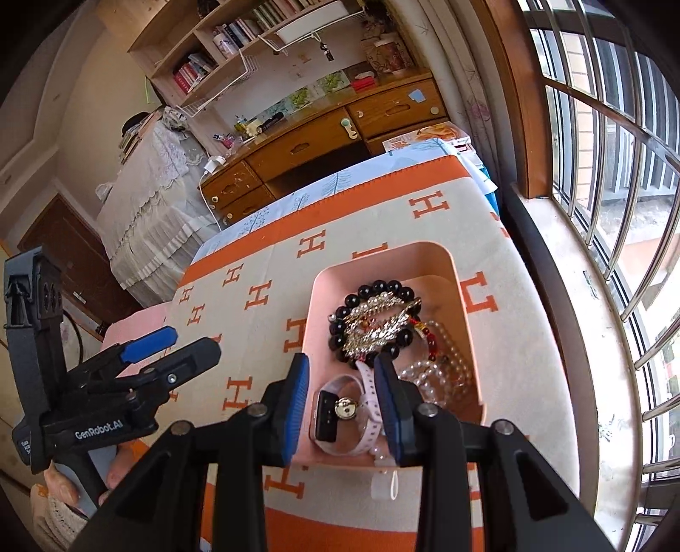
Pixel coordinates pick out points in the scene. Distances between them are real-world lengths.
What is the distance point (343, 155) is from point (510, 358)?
1.003 m

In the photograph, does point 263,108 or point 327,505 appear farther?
point 263,108

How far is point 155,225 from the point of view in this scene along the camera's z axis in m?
1.207

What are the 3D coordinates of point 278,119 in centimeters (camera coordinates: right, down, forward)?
(-35.0, -97.2, 119.2)

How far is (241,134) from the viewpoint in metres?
1.238

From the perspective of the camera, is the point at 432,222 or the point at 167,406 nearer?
the point at 432,222

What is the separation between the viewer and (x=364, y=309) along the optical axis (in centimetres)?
23.6

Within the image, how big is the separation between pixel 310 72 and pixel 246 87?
0.388 m

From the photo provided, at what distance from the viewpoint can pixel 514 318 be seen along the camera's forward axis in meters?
0.177

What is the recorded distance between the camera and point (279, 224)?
1.528ft

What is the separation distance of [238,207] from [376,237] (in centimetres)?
109.3

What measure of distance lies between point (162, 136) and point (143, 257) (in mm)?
856

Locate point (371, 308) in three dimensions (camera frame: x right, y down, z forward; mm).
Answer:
(28, 15, 235)

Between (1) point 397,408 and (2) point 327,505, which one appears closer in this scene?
(1) point 397,408

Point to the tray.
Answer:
[463,340]

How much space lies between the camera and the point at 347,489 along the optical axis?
6.29 inches

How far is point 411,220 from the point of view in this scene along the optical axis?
0.302 metres

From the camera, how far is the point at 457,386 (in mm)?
164
